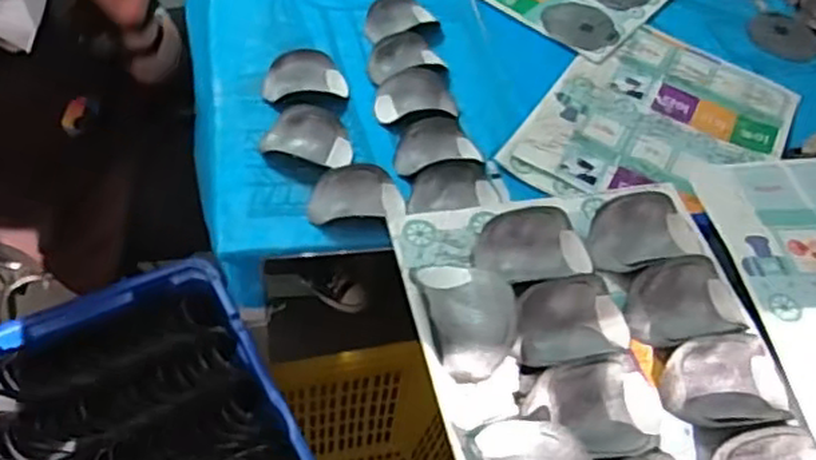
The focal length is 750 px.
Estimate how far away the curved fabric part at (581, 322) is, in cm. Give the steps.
Opposite edges: (518, 329), (629, 329)
Real span ≈ 12.2 cm
Span in pixels = 629 − 518 = 111 px
Depth = focal length × real span / span in pixels = 750 × 12.2 / 111 = 82.4 cm
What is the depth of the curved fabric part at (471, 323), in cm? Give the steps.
Opposite edges: (463, 266), (463, 382)
Real span ≈ 12.3 cm
Span in pixels = 382 − 266 = 116 px
Depth = focal length × real span / span in pixels = 750 × 12.3 / 116 = 79.5 cm
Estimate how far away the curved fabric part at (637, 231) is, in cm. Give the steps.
Opposite edges: (585, 243), (687, 219)
Real span ≈ 12.7 cm
Span in pixels = √((687 − 585)² + (243 − 219)²) = 105 px
Depth = focal length × real span / span in pixels = 750 × 12.7 / 105 = 90.7 cm
